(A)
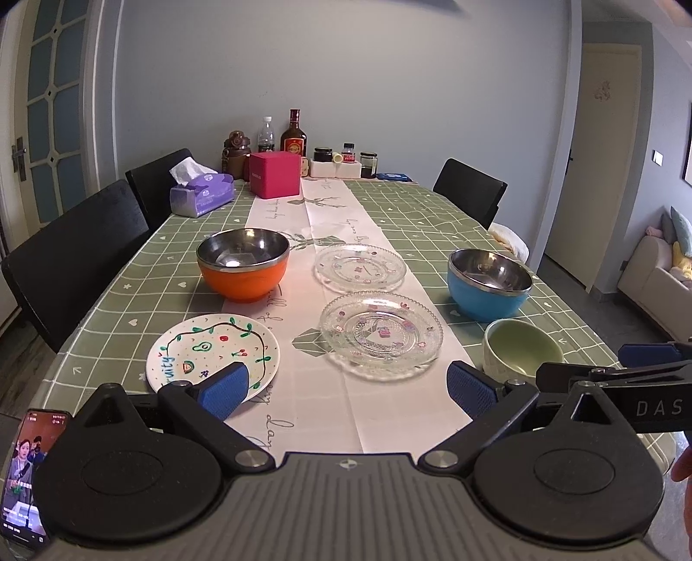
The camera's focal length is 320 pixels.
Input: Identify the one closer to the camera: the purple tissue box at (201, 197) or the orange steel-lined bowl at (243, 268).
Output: The orange steel-lined bowl is in front.
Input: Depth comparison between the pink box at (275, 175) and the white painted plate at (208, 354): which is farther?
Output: The pink box, by depth.
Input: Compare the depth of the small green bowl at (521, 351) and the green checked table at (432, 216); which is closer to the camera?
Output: The small green bowl is the nearer one.
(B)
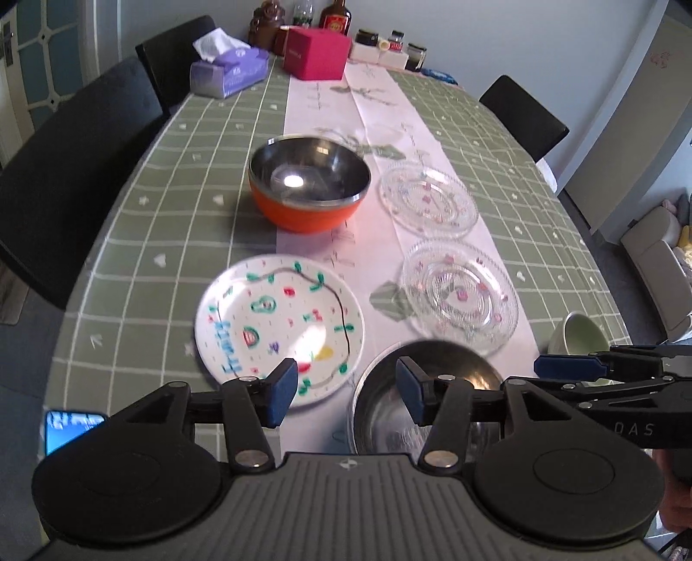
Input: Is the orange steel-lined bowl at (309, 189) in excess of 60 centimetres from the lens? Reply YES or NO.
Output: NO
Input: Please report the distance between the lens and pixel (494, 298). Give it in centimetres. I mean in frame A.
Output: It's roughly 38.5 centimetres from the lens.
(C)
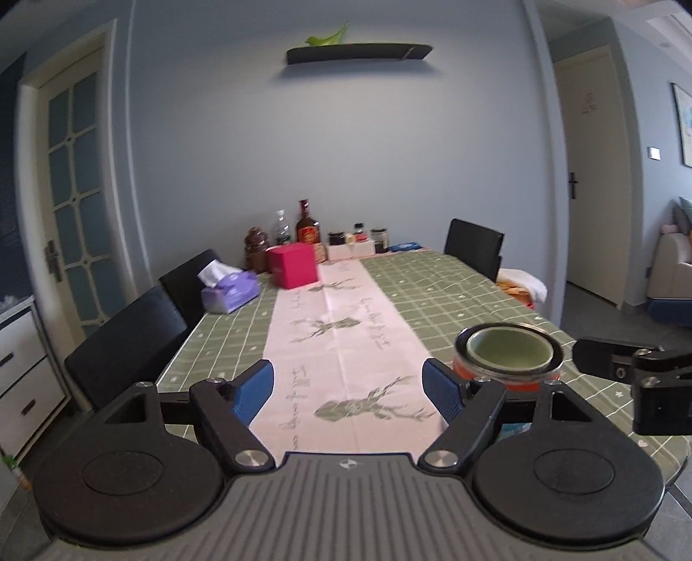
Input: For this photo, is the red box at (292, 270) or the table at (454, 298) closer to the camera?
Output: The closer one is the table.
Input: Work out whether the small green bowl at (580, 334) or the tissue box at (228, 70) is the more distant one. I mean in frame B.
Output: the tissue box
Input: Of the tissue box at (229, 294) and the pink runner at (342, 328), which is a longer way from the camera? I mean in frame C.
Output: Looks like the tissue box.
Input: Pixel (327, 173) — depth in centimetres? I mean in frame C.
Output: Roughly 127.7 centimetres.
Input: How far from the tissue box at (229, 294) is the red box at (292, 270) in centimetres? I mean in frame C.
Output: 22.1 centimetres or so.
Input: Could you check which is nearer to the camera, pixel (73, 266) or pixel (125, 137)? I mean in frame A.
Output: Pixel (73, 266) is closer.
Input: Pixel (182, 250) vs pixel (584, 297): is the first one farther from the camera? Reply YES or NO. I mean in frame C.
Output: NO
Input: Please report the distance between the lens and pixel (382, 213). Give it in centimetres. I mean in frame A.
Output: 80.7 centimetres, roughly.
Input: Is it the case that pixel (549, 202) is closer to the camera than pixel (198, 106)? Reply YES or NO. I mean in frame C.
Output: NO
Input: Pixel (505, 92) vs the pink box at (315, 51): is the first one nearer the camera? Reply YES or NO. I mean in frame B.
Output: NO
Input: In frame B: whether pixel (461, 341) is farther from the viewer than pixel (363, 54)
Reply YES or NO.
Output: NO
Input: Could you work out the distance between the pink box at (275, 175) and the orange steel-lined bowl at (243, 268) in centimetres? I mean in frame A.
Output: Roughly 55.4 centimetres in a straight line.
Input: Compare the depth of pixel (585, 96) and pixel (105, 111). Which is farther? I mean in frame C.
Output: Pixel (585, 96).
